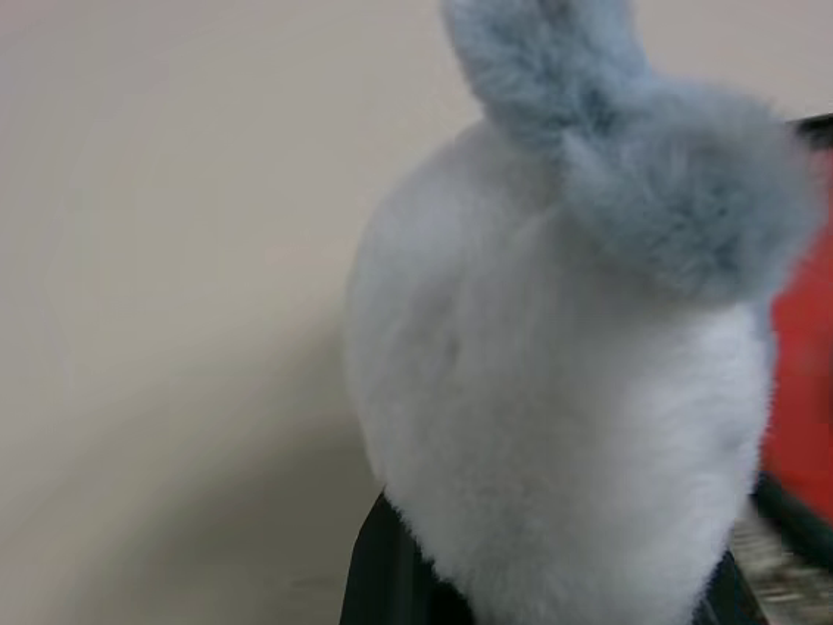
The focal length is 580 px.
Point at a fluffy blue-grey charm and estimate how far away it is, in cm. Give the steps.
Pixel: (571, 384)
Edges: (476, 614), (651, 66)
Size in pixels = sqrt((651 - 476)^2 + (614 - 66)^2) = 575 px
Real size ≈ 5.9 cm
Distance from the camera = focal length * real size / size in pixels = 580 * 5.9 / 575 = 6.0 cm
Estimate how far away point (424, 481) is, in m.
0.066
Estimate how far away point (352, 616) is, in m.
0.063
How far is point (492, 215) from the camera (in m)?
0.064
